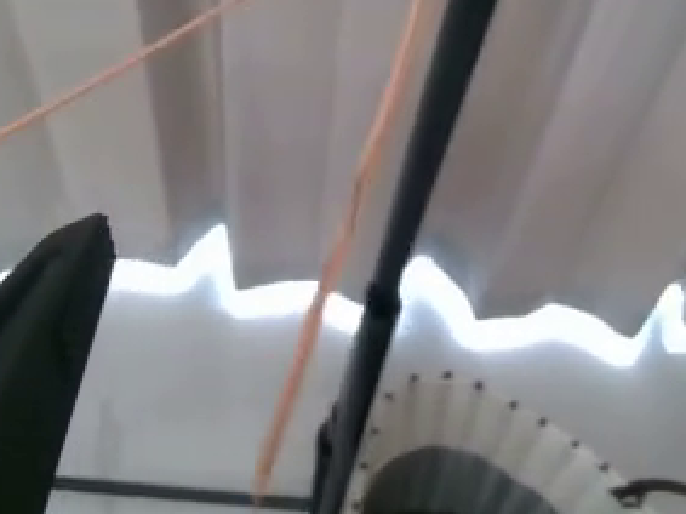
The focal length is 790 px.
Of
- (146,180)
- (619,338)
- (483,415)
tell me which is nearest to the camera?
(483,415)

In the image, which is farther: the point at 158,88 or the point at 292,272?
the point at 292,272

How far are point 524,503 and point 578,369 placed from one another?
0.410m

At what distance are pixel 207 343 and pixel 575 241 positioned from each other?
60.2 cm

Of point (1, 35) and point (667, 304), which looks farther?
point (667, 304)

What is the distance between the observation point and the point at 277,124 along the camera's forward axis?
3.321 feet

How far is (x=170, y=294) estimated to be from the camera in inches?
51.50

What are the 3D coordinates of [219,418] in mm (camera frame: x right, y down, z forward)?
(-191, 251, 1225)

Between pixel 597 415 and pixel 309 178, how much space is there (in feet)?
2.032

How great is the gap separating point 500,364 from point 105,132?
725mm

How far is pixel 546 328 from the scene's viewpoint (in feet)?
4.405

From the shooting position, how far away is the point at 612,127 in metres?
0.980

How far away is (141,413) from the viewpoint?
1.216 meters

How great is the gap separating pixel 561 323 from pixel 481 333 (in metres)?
0.143

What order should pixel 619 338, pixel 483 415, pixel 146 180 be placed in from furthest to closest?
pixel 619 338
pixel 146 180
pixel 483 415

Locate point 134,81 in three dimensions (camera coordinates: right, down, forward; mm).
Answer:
(-258, -219, 976)

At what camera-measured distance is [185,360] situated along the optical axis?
49.68 inches

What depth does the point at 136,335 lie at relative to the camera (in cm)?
127.4

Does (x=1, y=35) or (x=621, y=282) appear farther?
(x=621, y=282)

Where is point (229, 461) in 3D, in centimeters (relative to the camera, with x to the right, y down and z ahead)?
(-17.1, 31.1, 119.2)

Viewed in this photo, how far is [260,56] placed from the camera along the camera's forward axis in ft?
3.020

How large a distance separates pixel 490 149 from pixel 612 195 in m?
0.197

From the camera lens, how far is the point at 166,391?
1.236 m
